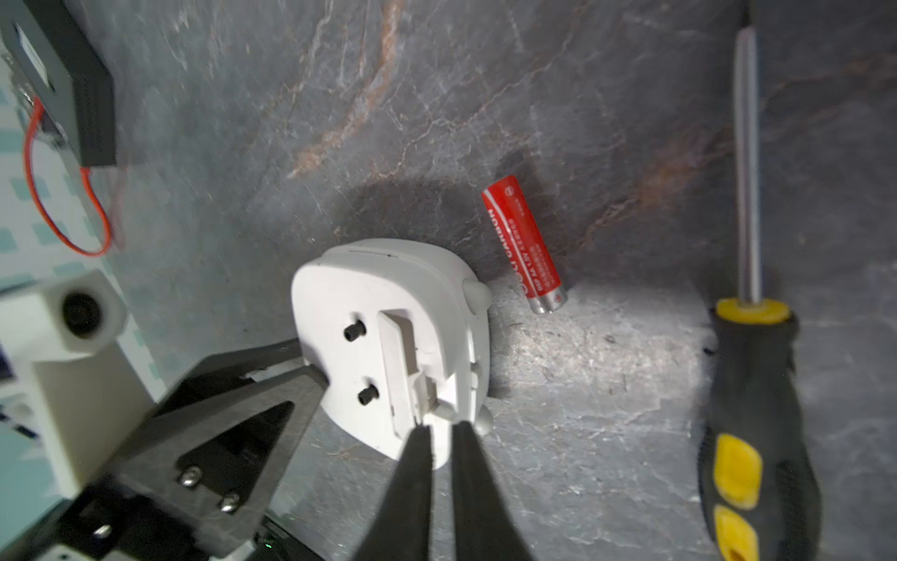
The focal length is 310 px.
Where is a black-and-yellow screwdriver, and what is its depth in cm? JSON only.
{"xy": [752, 413], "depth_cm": 8.6}
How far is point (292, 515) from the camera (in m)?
0.37
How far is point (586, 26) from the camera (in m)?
0.09
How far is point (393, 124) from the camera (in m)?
0.14
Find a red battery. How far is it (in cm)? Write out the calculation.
Pixel: (524, 249)
Opposite edges: (496, 182), (553, 310)
Size in pixels = √((553 - 496)² + (310 - 182)²) = 140 px
Real size ≈ 4.7 cm
Distance = focal length × real size / size in pixels = 310 × 4.7 / 140 = 10.4 cm
